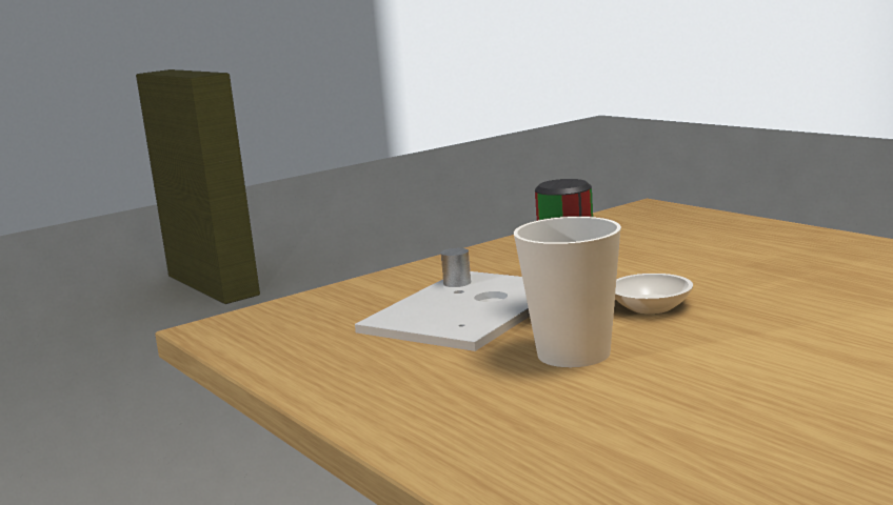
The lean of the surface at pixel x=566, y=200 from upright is 0°.
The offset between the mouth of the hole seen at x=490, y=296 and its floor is 0.3 in.
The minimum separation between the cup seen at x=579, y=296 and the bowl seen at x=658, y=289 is 2.6 in.
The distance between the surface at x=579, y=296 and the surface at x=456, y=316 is 7.3 in.
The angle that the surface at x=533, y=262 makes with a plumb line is 7°.
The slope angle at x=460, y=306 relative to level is 0°.
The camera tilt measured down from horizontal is 15°.
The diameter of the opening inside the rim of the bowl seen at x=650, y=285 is 2.9 in.
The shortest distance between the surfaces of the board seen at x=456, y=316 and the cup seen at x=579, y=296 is 2.1 in.
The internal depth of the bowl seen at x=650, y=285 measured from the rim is 0.7 in.
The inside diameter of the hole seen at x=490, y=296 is 1.4 in.
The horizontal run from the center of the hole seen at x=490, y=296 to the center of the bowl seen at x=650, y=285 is 6.4 in.
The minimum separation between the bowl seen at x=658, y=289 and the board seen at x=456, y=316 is 2.4 in.
